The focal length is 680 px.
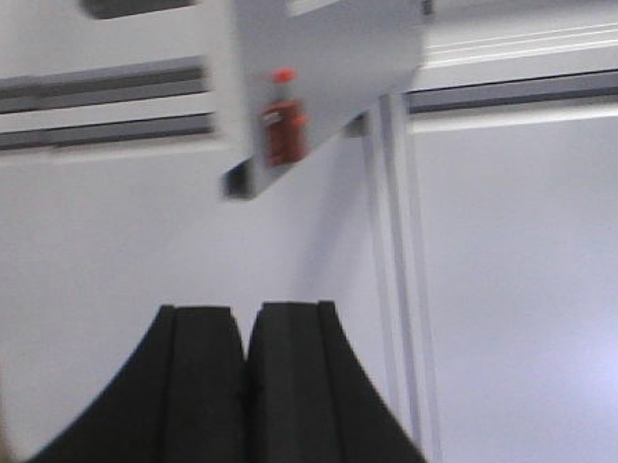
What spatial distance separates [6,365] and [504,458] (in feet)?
2.339

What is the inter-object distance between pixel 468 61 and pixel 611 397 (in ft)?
1.346

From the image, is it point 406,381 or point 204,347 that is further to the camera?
point 406,381

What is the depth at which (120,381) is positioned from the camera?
9.0 cm

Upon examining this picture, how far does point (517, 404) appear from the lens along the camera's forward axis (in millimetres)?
848

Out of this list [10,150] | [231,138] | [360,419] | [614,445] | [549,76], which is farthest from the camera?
[10,150]

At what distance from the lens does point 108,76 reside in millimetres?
835

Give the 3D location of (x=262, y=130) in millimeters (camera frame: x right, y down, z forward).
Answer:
(-26, -57, 379)

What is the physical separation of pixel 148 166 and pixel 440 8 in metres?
0.611

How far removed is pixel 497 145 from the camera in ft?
2.440

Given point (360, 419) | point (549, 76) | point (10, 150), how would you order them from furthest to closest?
1. point (10, 150)
2. point (549, 76)
3. point (360, 419)

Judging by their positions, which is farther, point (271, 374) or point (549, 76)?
point (549, 76)

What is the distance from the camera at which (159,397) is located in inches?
3.42

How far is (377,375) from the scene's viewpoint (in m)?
0.874

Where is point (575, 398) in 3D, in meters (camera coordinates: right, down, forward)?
(0.301, 0.189, 0.829)

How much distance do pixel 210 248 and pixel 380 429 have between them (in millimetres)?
798

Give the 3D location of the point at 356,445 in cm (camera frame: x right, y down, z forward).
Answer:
(0.5, 2.4, 8.0)

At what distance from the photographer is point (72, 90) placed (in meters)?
0.855

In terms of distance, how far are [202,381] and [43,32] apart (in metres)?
0.835

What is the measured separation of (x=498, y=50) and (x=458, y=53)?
1.65 inches

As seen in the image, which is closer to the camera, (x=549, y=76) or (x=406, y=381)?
(x=549, y=76)

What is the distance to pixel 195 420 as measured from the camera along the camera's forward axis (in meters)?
0.083

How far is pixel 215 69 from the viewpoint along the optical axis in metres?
0.356
